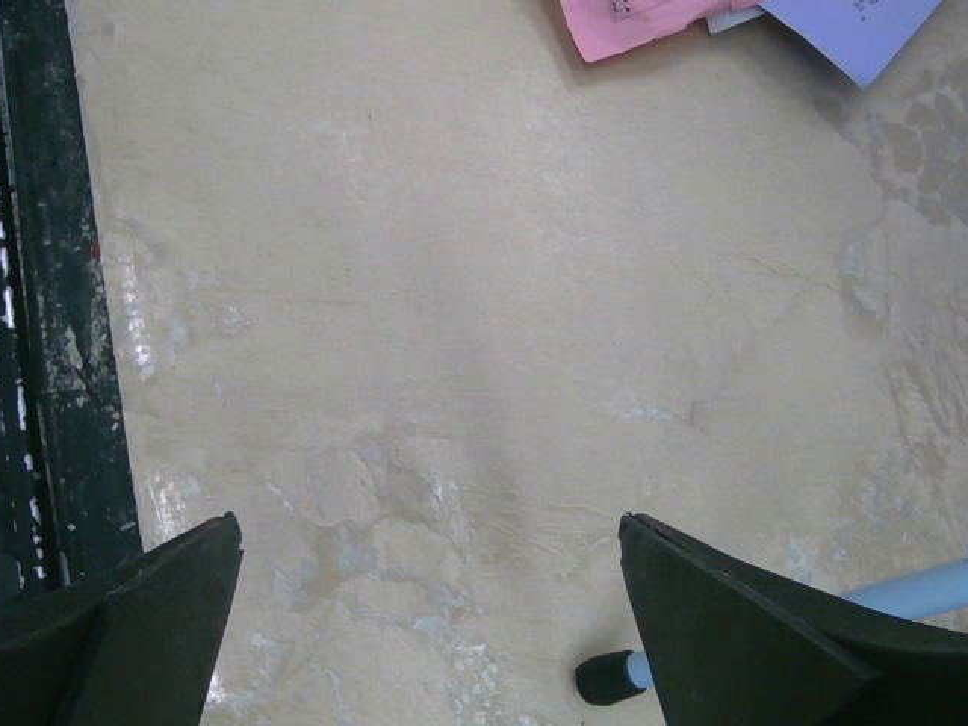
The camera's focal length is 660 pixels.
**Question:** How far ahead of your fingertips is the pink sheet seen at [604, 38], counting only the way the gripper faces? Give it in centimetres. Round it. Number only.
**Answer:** 26

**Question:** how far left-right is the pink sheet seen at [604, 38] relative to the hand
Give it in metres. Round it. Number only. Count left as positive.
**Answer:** -0.09

